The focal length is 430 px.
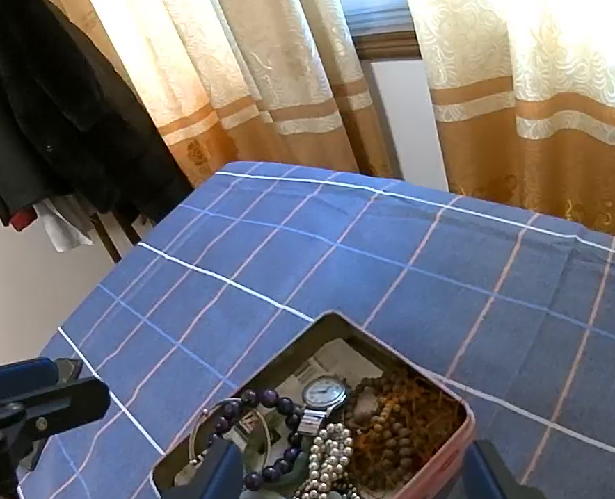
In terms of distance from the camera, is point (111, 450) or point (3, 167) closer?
point (111, 450)

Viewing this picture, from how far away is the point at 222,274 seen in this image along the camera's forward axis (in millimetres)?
495

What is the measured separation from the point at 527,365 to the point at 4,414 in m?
0.32

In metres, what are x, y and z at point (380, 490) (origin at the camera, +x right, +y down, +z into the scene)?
(0.047, 0.159, 0.247)

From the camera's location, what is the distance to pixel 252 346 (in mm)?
394

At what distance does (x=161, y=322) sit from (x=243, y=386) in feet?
0.68

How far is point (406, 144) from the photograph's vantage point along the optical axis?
0.97 meters

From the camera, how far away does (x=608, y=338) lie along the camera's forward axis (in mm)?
266

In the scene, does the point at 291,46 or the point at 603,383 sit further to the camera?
the point at 291,46

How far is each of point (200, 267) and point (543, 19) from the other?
1.906ft

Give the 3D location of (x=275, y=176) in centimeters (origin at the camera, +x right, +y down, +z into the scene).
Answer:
(-4.8, -11.0, 63.7)

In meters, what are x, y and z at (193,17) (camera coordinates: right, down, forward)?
(-0.274, -0.562, 0.880)

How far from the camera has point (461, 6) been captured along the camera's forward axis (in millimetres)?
578

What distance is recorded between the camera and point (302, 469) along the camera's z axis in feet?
0.93

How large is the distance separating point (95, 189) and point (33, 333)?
66.9cm

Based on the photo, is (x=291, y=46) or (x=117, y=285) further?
(x=291, y=46)

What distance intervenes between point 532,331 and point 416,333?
3.81 inches

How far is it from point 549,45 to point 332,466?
0.61 m

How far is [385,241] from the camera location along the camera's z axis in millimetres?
435

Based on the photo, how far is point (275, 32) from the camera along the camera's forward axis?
74.6cm

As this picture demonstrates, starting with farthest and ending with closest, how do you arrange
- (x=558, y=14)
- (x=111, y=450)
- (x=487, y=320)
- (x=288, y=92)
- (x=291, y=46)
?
(x=288, y=92) > (x=291, y=46) > (x=558, y=14) > (x=111, y=450) > (x=487, y=320)

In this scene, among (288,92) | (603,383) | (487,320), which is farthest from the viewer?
(288,92)

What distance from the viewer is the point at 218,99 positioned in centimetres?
104.8
